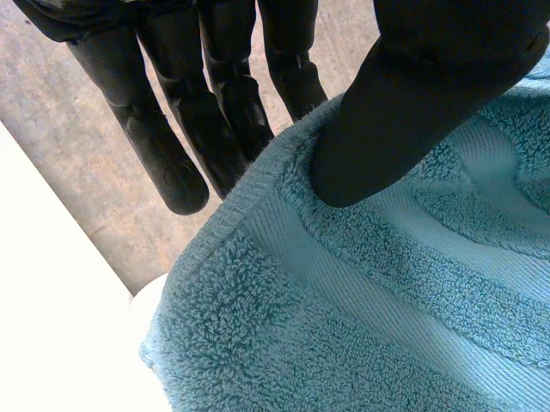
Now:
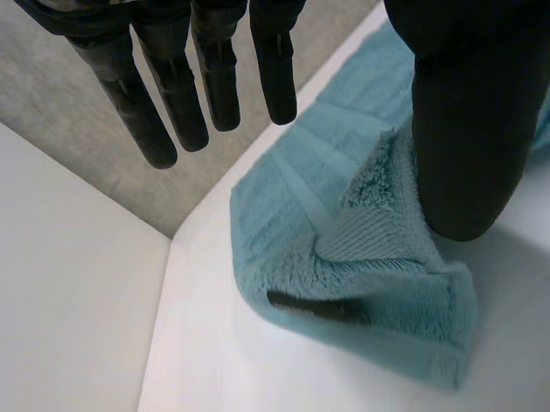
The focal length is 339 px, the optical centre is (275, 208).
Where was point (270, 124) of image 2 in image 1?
hidden
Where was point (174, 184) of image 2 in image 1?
[156, 245]
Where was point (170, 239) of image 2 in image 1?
[132, 294]
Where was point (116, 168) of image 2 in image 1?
[107, 214]
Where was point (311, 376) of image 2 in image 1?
out of view
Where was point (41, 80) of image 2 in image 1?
[72, 120]
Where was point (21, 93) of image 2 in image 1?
[48, 125]
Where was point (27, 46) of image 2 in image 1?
[72, 90]
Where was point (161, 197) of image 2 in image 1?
[139, 253]
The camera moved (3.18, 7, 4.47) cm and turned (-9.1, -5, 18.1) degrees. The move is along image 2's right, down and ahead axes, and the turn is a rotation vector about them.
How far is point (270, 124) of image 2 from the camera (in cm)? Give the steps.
Same point in image 1: hidden, so can't triangulate
Depth ≈ 61.9 cm
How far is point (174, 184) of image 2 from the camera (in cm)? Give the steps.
Same point in image 1: (156, 245)
Lens distortion: small
With the camera's turn undone = (156, 245) rotated by (9.1, 5, -18.1) degrees = (197, 221)
Disparity in y = 221 - 184 = 37 px
Pixels from centre = 221 - 208 = 13 px
Depth = (focal length · move down - pixels from centre · move ahead) / disparity = (339 · 7 - 13 · 4.47) / 37 = (2373 - 58.11) / 37 = 2314.89 / 37 = 62.6 cm
